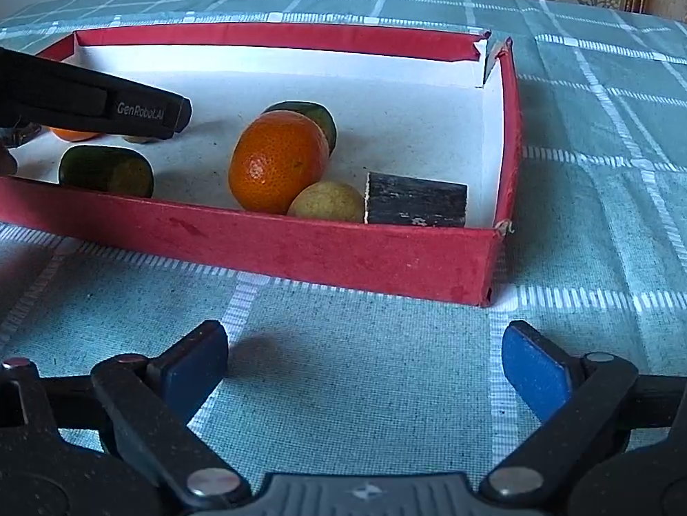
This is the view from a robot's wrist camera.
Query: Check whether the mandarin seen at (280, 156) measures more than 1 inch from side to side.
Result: Yes.
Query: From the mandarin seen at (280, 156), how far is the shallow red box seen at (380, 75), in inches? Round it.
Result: 6 inches.
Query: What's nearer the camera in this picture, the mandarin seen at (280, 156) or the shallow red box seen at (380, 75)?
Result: The mandarin.
